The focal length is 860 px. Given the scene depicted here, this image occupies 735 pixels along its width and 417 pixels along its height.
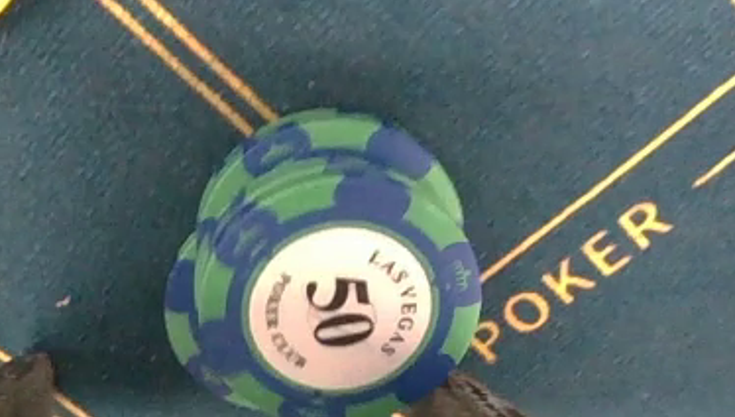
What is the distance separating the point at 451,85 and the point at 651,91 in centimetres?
3.0

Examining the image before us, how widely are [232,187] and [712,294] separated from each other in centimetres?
8.5

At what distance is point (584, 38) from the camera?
131 millimetres

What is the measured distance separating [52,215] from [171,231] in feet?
0.063

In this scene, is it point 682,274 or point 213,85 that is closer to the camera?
point 213,85

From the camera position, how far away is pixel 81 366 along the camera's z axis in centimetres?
14.2

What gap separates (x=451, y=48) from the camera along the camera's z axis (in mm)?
129

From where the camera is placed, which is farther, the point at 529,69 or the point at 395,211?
the point at 529,69

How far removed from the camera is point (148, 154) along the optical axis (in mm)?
128

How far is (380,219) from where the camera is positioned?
0.350ft

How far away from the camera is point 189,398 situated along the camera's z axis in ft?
0.485

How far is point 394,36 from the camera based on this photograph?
127 mm

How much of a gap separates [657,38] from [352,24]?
0.145 ft

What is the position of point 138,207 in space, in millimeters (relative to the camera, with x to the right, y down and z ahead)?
(-36, 0, 131)

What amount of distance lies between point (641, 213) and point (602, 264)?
0.010 meters

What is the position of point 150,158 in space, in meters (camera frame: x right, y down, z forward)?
(-0.033, -0.008, 0.128)

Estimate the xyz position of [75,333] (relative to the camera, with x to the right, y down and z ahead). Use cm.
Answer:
(-5.0, 2.1, 13.9)

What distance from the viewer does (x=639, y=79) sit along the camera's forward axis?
0.443 feet

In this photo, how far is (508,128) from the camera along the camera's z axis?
5.32 inches
